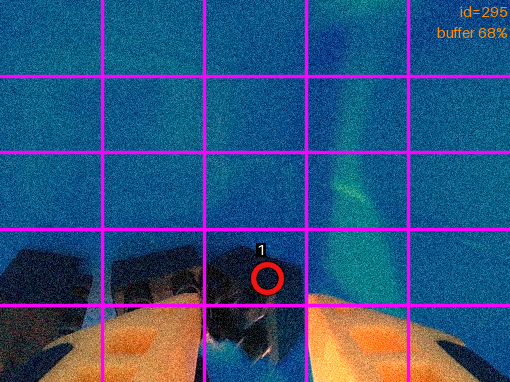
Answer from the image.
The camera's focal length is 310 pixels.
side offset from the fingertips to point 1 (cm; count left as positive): -0.5
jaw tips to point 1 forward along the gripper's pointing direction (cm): 1.6
